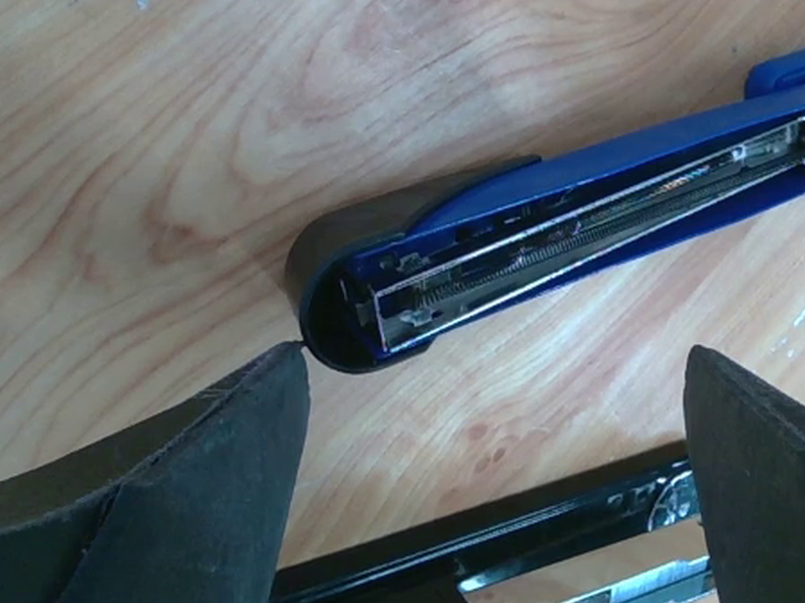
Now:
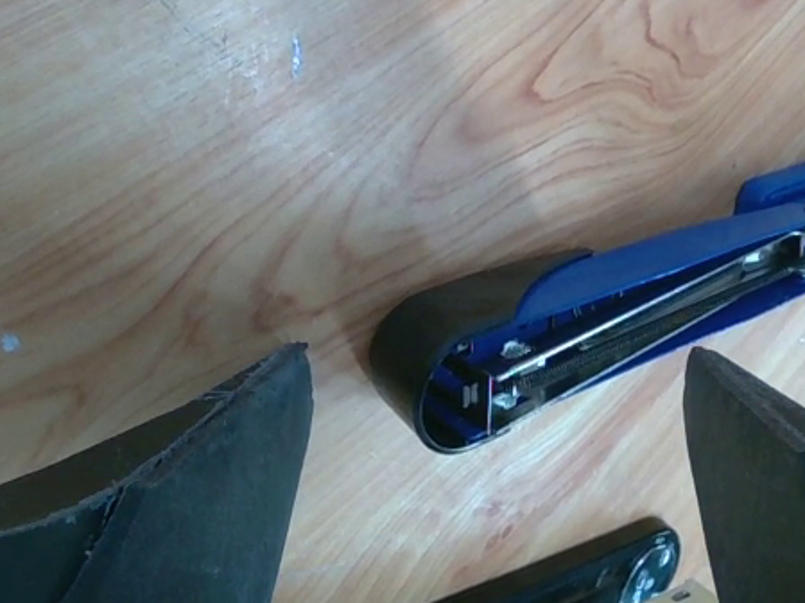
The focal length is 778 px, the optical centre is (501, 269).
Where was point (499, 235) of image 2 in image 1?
[426, 150]
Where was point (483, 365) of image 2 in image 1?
[368, 280]
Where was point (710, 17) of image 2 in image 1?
out of view
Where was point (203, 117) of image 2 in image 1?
[48, 57]
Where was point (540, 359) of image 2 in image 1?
[438, 271]
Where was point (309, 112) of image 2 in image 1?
[166, 40]
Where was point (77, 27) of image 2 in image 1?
out of view
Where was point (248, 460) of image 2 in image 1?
on the gripper
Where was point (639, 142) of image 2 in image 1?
[593, 34]
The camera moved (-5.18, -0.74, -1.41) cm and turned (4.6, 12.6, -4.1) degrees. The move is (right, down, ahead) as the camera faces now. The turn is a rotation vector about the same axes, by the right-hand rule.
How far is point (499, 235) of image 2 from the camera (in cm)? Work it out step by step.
Match in image 1: (426, 150)
Lens distortion: small
Without the rotation = (426, 150) rotated by (-4.6, -12.6, 4.1) degrees = (255, 198)
Parallax in x = 255 - 499 = -244 px
Pixels from centre = 255 - 501 = -246 px
Depth = (focal length * move right - pixels from centre * move ahead) / parallax = (778 * (-5.18) - (-246) * (-1.41)) / (-244) = (-4030.04 - 346.86) / (-244) = -4376.9 / (-244) = 17.9 cm
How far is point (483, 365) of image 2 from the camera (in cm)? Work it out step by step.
Match in image 1: (368, 280)
Lens distortion: small
Without the rotation = (368, 280) rotated by (-4.6, -12.6, 4.1) degrees = (178, 329)
Parallax in x = 178 - 483 = -305 px
Pixels from centre = 178 - 501 = -323 px
Depth = (focal length * move right - pixels from centre * move ahead) / parallax = (778 * (-5.18) - (-323) * (-1.41)) / (-305) = (-4030.04 - 455.43) / (-305) = -4485.47 / (-305) = 14.7 cm
